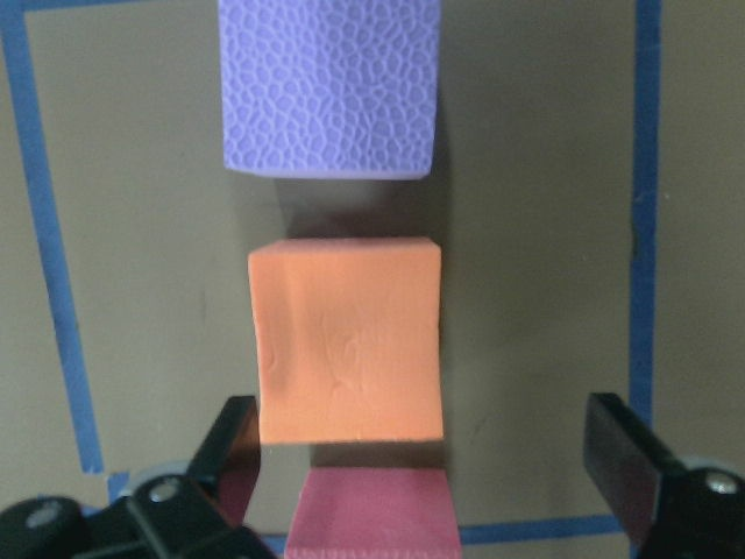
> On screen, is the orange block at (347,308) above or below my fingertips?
above
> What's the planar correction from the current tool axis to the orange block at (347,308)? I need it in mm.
22 to the left; 28 up
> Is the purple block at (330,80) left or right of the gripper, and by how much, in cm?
2.6 to the left
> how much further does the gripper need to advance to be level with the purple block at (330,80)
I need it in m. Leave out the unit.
0.009
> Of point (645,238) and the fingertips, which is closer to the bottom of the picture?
the fingertips
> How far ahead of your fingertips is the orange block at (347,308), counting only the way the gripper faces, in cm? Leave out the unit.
0.9
